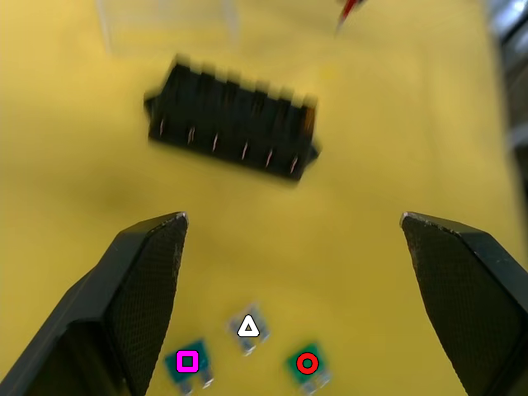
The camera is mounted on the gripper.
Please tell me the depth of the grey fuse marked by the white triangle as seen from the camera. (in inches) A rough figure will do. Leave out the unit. 6
